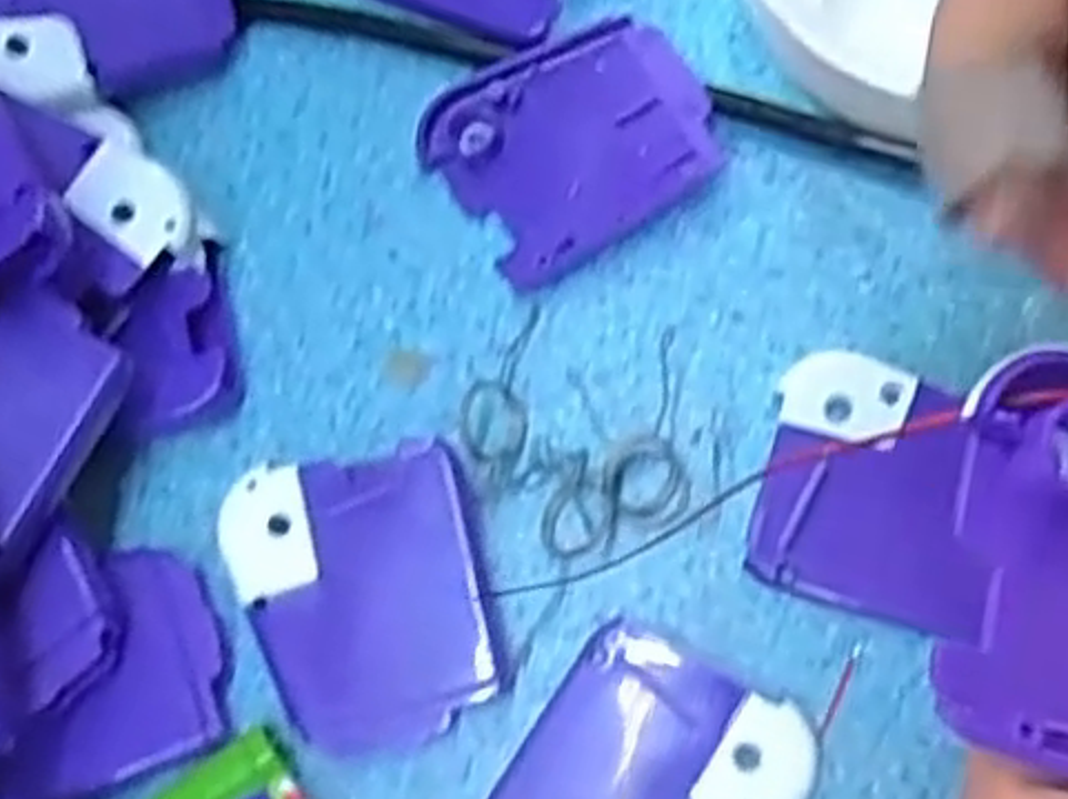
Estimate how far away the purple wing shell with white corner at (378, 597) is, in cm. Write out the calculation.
Endpoints: (327, 460), (394, 752)
True size ≈ 6.2 cm
Size in the image = √((394 - 327)² + (752 - 460)²) = 300 px
Focal length ≈ 1320 px
Distance = focal length × true size / size in the image = 1320 × 6.2 / 300 = 27.3 cm
